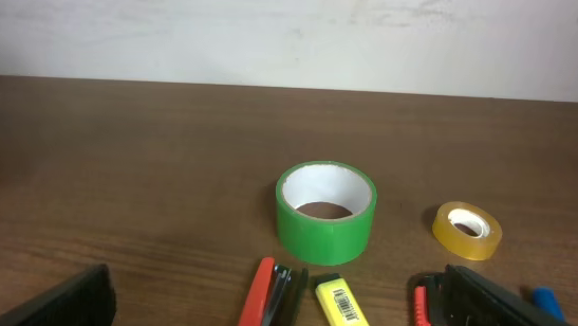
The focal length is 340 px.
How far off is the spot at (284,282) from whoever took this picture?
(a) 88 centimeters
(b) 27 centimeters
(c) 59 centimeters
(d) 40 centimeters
b
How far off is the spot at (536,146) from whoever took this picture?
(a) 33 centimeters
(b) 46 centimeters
b
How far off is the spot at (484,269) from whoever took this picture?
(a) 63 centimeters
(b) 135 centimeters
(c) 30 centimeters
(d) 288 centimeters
c
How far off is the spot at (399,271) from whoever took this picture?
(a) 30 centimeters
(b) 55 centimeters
a
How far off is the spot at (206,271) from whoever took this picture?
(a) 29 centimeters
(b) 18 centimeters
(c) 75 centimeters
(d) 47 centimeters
a
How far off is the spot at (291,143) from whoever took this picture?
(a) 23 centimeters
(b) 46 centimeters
b
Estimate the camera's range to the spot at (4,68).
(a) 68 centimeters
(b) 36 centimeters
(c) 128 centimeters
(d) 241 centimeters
a
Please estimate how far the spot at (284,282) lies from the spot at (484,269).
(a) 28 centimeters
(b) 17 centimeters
b
